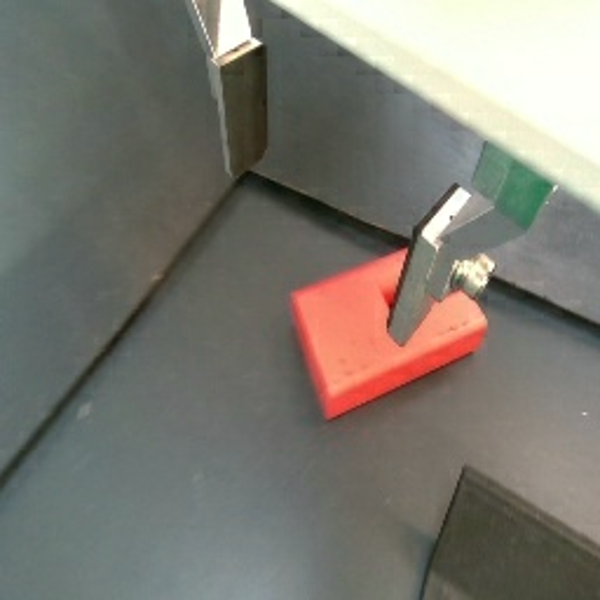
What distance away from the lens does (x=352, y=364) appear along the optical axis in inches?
7.86

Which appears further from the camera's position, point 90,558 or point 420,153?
point 420,153

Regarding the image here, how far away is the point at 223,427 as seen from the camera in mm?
210

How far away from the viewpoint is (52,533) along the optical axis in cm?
18.6

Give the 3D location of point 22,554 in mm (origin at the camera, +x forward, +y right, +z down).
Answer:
(182, -135, 94)

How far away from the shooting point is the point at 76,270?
0.734ft

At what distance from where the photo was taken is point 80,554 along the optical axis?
0.180 meters

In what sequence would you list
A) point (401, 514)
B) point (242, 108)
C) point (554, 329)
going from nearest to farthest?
point (242, 108) → point (401, 514) → point (554, 329)

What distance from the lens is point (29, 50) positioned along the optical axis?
0.219 metres

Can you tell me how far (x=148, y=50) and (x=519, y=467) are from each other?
1.027 ft

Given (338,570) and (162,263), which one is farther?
(162,263)

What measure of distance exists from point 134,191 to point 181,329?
7.9 centimetres

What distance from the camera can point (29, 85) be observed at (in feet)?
0.712

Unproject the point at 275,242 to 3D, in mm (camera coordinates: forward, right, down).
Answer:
(281, -14, -34)

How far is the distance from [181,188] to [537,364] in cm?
25.6

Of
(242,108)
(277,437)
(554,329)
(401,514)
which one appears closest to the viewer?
(242,108)

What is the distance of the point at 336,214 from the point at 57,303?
0.650 ft

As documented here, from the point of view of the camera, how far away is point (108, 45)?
0.249 m

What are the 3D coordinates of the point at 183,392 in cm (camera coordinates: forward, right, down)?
(22.2, -6.6, 4.1)

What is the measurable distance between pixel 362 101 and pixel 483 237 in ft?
0.645

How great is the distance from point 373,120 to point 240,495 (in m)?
0.212

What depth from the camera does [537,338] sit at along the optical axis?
0.231 meters
